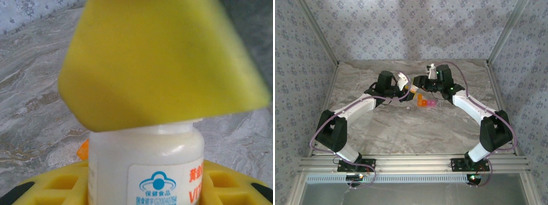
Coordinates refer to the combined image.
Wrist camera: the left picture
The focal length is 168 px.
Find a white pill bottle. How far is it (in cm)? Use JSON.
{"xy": [145, 149], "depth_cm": 5.0}
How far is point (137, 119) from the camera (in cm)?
3.3
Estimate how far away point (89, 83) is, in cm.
3.4
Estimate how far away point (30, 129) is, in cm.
28.5
